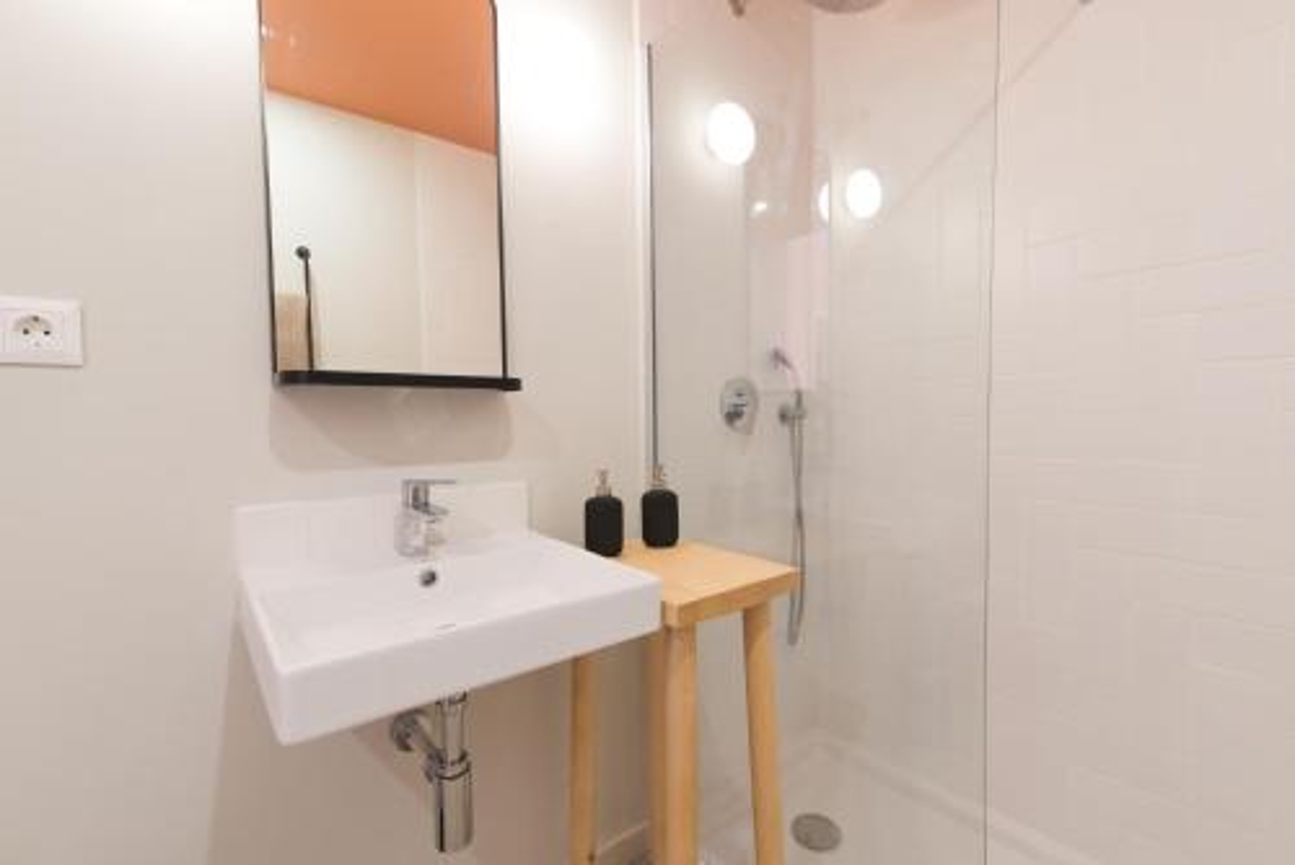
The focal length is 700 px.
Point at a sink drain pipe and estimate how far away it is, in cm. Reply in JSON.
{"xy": [441, 765], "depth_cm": 101.2}
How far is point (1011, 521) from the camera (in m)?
1.53
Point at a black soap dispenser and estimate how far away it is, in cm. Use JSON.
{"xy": [604, 519], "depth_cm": 128.4}
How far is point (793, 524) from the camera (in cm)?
160.5
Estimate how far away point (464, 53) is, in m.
1.22
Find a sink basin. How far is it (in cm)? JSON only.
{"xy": [418, 609], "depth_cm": 107.5}
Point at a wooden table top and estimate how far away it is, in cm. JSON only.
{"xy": [708, 581], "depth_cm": 114.7}
